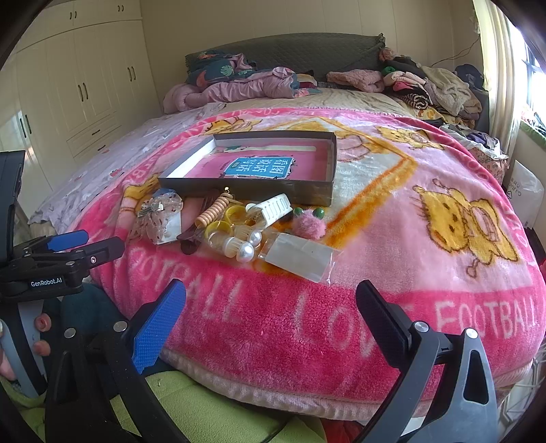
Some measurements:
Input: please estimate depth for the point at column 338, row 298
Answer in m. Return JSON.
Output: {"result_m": 0.190}
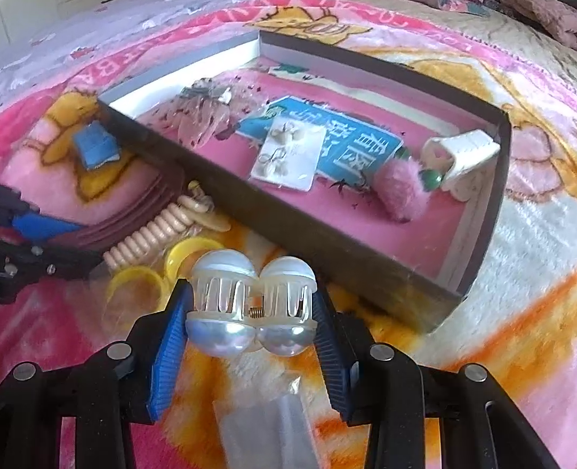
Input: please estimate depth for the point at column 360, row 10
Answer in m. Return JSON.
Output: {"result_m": 0.541}
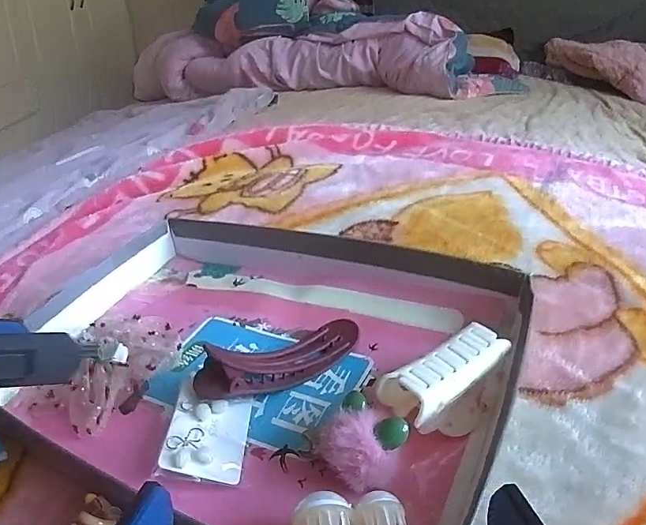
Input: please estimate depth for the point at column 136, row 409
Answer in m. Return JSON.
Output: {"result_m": 0.260}
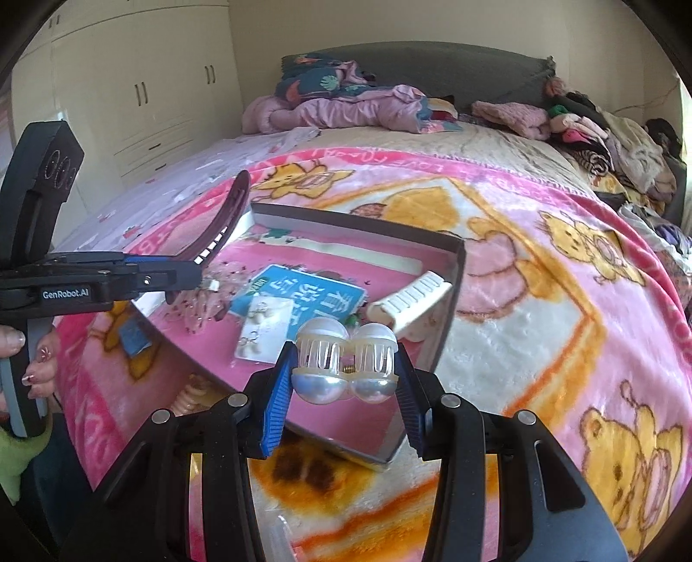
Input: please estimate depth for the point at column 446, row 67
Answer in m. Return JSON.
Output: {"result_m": 1.266}
